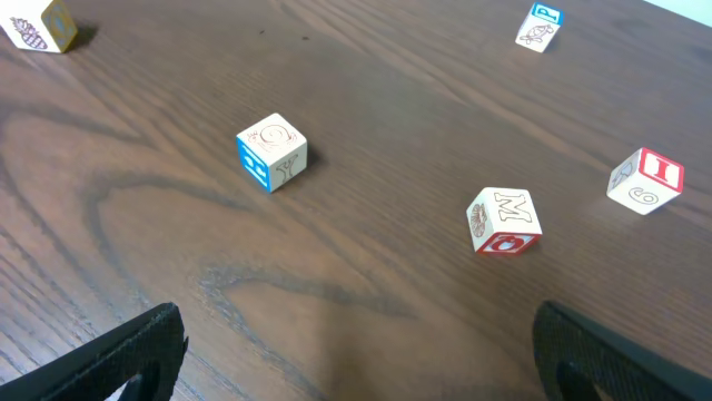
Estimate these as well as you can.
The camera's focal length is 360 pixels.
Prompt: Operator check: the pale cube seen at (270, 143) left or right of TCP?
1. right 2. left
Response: 2.

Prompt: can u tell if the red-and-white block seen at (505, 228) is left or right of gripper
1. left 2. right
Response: 2.

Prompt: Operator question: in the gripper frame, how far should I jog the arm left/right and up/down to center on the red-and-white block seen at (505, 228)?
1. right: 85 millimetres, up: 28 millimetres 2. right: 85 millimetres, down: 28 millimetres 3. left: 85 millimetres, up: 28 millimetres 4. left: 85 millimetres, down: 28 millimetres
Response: 2.

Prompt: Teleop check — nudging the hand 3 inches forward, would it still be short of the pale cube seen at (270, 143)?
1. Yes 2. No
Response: 1.

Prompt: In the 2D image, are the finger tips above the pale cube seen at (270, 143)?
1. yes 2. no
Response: 2.

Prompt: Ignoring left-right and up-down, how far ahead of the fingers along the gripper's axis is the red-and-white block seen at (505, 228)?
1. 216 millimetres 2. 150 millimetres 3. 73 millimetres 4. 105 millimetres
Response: 4.

